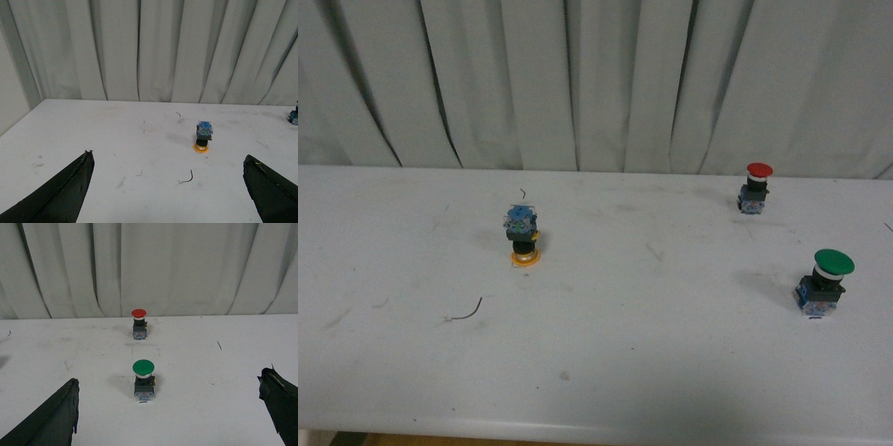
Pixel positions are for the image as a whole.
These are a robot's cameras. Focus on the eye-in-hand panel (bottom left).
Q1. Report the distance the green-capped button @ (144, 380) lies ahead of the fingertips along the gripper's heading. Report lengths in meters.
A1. 0.219

